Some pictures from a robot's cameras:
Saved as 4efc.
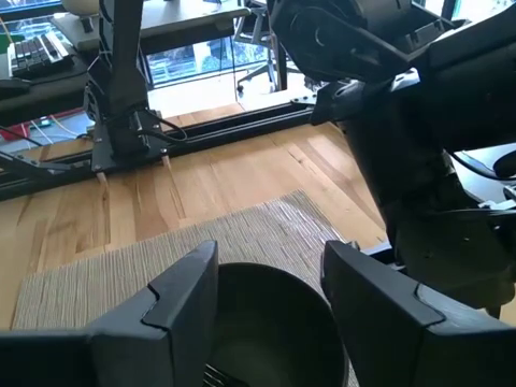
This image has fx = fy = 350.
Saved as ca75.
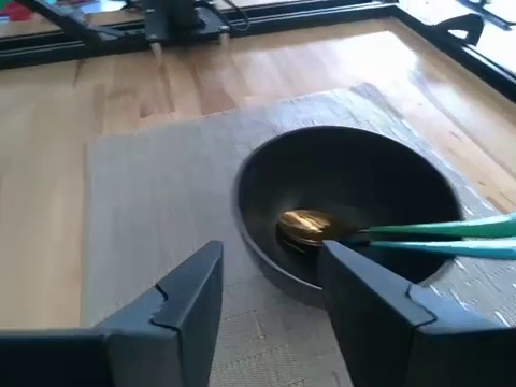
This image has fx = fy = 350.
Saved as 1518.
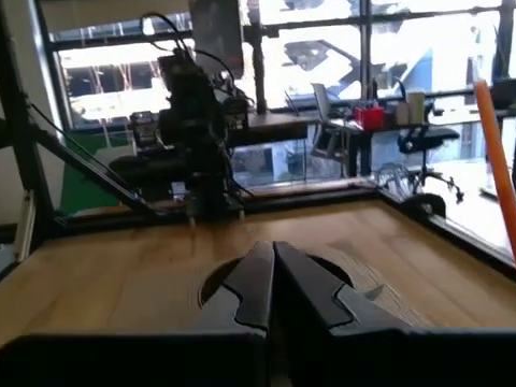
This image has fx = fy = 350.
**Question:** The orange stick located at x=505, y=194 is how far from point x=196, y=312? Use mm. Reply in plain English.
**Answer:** Estimated: 359 mm.

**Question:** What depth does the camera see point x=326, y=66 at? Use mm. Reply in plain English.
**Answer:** Looks like 3569 mm.

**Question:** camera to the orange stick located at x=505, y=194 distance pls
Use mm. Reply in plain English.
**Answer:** The camera is 162 mm from the orange stick located at x=505, y=194.

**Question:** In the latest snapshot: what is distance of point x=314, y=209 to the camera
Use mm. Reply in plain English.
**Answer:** It's roughly 768 mm from the lens.

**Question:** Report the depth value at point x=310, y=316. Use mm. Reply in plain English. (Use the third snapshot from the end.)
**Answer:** Roughly 255 mm from the viewpoint.

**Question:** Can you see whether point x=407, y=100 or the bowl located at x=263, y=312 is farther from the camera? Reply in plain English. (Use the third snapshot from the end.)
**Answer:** It's the bowl located at x=263, y=312.

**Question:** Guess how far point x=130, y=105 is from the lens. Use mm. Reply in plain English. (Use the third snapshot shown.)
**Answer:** 3440 mm.

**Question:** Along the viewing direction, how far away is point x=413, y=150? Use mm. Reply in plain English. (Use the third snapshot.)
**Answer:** I'd estimate 3297 mm.

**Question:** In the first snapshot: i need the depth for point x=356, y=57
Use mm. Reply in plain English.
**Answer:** Somewhere near 201 mm.

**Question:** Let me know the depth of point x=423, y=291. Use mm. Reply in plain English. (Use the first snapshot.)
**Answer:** Estimated at 71 mm.

